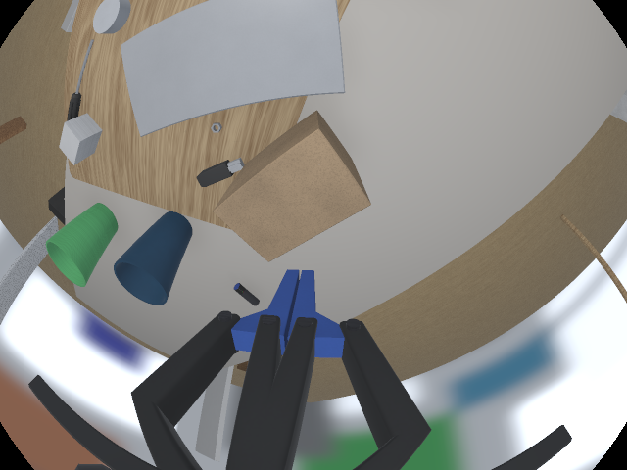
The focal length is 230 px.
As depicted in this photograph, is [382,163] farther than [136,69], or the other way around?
[382,163]

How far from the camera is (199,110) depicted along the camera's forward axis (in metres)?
0.115

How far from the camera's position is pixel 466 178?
0.231 meters

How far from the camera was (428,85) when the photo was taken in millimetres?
170

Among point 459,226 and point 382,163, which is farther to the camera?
point 459,226

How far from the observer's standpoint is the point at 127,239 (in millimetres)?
294

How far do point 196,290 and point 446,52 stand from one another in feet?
1.625

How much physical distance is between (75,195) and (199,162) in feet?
0.938

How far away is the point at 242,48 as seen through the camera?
9.3 centimetres

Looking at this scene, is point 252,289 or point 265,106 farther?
point 252,289

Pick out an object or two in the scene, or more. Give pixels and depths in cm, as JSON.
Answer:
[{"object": "cube", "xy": [81, 138], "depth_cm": 15.0}, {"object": "battery", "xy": [246, 294], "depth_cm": 34.7}, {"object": "plug", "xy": [219, 171], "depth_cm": 21.8}, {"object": "box", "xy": [293, 190], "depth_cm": 14.1}, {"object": "cup", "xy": [155, 258], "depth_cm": 19.6}, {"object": "nut", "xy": [214, 129], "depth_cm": 19.8}]

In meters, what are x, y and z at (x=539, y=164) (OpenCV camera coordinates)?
(0.332, -0.104, 0.203)

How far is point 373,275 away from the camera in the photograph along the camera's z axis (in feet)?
1.099

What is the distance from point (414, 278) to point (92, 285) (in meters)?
0.769

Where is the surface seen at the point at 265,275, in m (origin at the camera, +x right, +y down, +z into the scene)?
(-0.073, 0.062, 0.335)

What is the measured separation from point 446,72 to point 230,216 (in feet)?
0.796

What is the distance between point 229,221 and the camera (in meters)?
0.156

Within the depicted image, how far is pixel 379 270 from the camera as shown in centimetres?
32.8
